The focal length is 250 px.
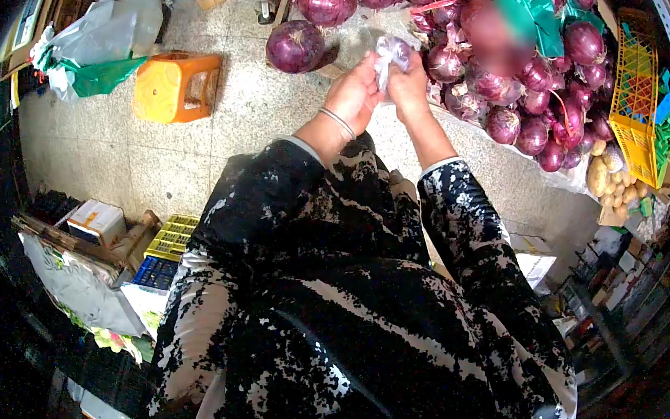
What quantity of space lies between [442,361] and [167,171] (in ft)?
4.948

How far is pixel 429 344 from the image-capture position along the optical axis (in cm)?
15.0

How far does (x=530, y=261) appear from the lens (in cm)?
131.1

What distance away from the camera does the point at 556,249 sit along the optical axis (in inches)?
65.53

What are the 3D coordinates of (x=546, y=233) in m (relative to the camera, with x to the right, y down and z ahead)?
(1.775, 0.199, 1.575)

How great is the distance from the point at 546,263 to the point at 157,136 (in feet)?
8.759

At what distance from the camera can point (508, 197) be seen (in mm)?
1381

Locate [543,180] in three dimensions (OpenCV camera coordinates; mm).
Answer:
(750, -109, 679)

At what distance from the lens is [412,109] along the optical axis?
31.4 centimetres

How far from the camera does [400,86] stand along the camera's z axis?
12.30 inches

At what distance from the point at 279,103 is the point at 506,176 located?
53.51 inches

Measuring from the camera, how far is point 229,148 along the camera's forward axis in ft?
3.721

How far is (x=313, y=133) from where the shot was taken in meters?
0.284

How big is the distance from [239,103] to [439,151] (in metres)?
1.012

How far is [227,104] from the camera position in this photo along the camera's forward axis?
1039mm

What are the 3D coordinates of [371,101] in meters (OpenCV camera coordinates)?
(0.051, -0.155, 0.338)
